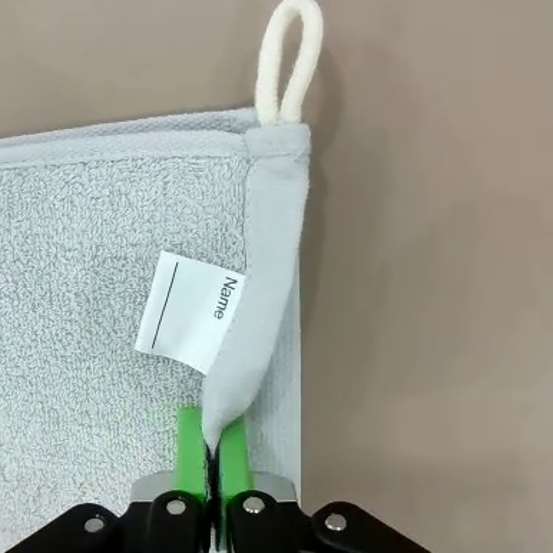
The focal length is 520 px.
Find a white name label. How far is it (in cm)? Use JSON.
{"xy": [191, 308], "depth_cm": 15.1}
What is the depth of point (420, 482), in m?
0.162
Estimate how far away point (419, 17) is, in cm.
12.6
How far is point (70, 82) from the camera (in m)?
0.148
